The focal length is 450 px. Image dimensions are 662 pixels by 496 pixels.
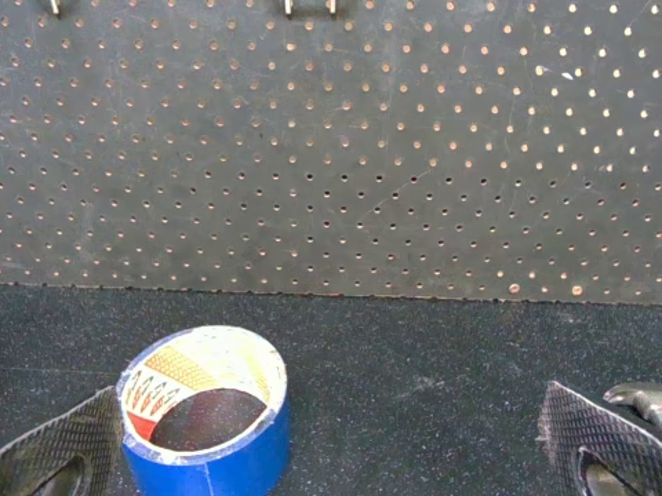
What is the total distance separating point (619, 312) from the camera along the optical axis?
36.4 cm

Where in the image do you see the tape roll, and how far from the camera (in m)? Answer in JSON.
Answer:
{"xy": [208, 405], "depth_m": 0.282}

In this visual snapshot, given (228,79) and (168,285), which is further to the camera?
(168,285)

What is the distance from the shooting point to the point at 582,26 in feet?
0.924

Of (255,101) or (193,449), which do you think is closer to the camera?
(193,449)

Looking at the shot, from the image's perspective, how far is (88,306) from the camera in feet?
1.210

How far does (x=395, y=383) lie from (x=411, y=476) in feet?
0.215

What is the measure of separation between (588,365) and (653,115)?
0.579 feet

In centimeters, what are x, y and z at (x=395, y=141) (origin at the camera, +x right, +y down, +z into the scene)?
(4.6, -7.6, 32.1)

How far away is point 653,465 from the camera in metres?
0.066

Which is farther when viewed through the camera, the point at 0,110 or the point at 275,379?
the point at 0,110

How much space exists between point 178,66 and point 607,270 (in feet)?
1.170

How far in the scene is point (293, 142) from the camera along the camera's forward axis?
32.6 cm

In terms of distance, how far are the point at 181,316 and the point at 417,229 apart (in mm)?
198

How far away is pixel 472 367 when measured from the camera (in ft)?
1.021

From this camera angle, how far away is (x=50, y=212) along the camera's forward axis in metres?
0.364

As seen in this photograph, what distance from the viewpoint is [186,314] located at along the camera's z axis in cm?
36.0

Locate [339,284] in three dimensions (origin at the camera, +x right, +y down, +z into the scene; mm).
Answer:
(8, 30, 376)
